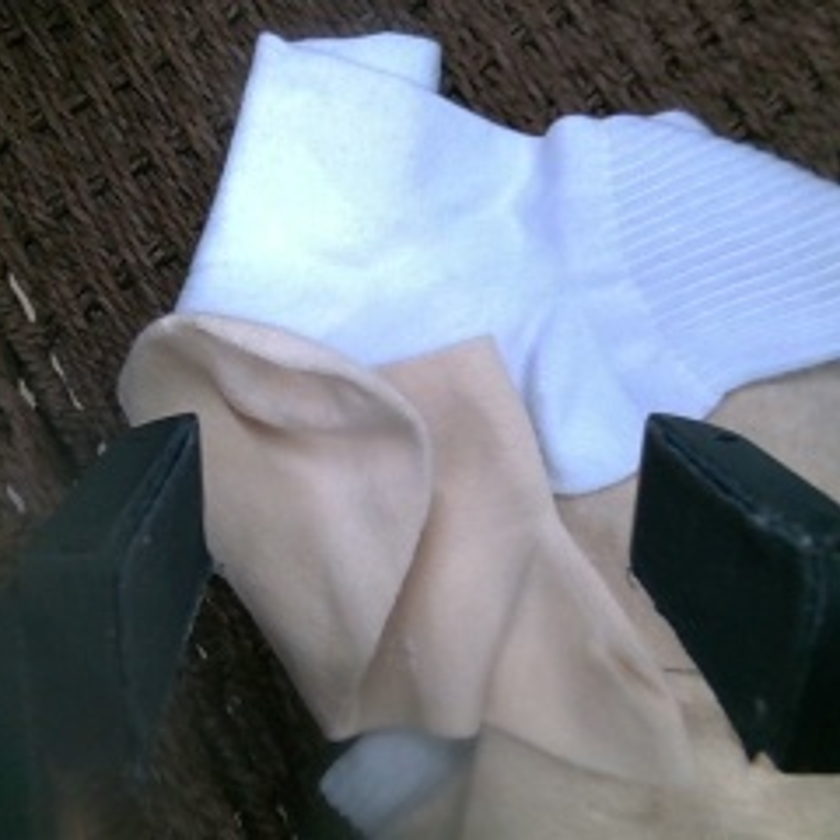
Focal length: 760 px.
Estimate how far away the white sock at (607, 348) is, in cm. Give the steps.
Physical span ≈ 8.7 cm
Edge pixels: (553, 484), (698, 124)
Span in pixels = √((698 - 553)² + (484 - 124)²) = 388 px
Depth = focal length × physical span / span in pixels = 760 × 8.7 / 388 = 17.0 cm
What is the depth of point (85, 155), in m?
0.205
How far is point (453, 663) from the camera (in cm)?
15.5
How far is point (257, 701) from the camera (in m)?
0.186
